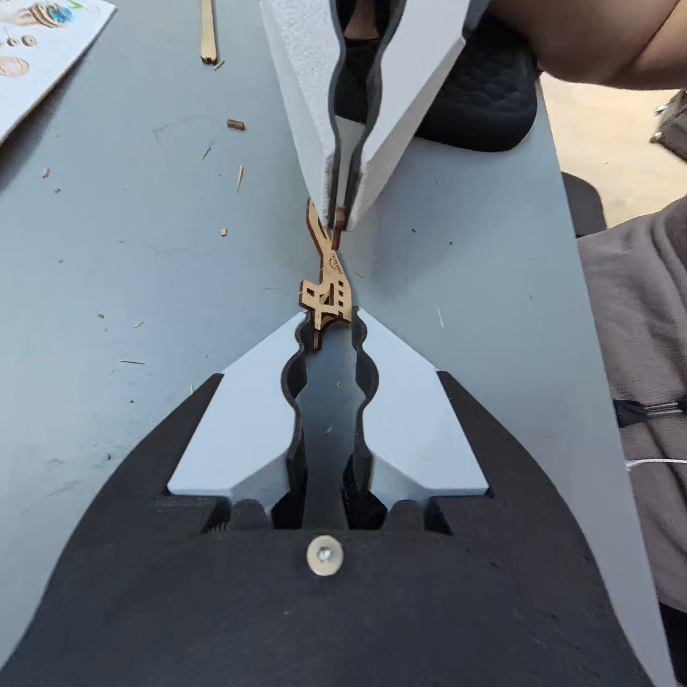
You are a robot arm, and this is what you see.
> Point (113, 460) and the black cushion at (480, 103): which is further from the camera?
the black cushion at (480, 103)
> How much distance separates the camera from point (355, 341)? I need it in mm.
roughly 129 mm
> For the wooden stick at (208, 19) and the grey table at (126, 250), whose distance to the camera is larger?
the wooden stick
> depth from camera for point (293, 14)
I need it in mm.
roughly 87 mm
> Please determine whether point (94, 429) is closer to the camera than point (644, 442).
yes
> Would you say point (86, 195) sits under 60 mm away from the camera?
no
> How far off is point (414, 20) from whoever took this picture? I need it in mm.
roughly 89 mm
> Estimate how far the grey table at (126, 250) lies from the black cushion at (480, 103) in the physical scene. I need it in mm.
roughly 226 mm
